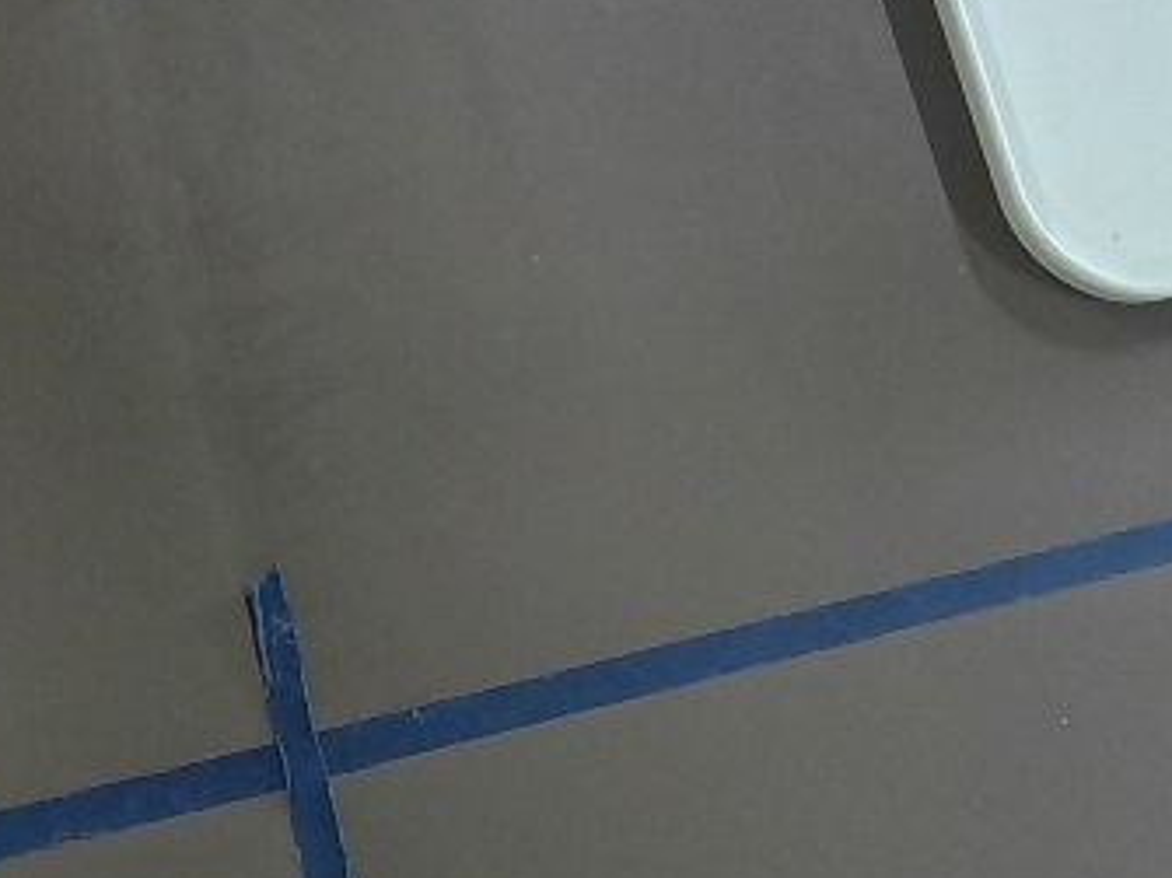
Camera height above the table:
35 centimetres
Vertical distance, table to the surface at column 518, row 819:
0 centimetres
